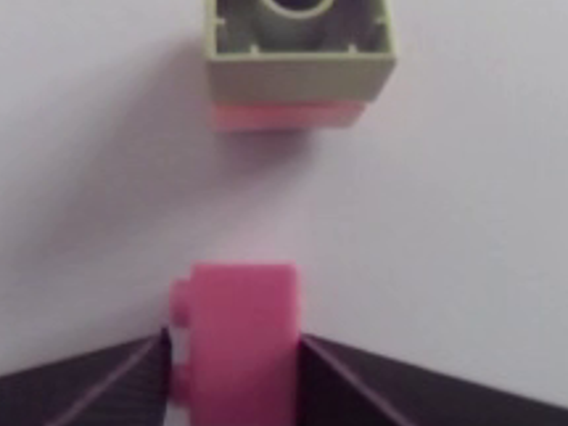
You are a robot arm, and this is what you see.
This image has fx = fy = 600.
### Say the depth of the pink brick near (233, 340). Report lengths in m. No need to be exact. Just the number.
0.10

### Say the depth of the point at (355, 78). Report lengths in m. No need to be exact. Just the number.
0.10

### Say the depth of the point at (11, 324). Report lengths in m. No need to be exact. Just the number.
0.13

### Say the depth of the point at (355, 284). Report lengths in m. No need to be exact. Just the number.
0.14

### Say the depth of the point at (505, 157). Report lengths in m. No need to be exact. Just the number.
0.14

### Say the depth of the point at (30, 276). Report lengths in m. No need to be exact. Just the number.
0.13

